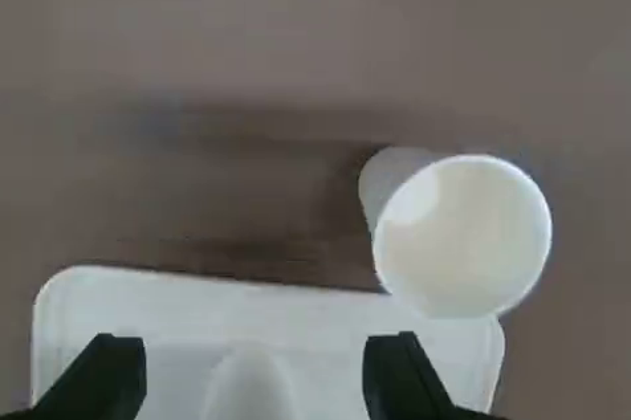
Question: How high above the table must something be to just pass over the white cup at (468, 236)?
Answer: It reaches 10.7cm.

